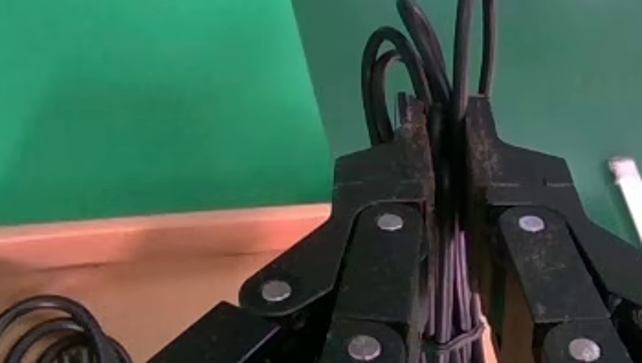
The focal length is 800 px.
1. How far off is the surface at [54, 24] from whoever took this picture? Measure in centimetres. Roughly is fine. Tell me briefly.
Roughly 43cm.
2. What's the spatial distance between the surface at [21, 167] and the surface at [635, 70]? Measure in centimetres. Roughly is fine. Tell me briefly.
Estimated: 170cm.
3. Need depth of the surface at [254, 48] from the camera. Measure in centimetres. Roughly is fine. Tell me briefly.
Its depth is about 50cm.
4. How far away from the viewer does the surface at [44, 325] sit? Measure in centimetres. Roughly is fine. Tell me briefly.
It's roughly 36cm from the lens.
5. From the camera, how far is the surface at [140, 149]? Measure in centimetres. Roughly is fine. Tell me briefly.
Close to 43cm.
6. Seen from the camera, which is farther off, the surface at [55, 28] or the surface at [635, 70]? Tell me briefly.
The surface at [635, 70], it's more distant.
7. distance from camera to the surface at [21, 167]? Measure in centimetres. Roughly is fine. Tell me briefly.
Looks like 40cm.
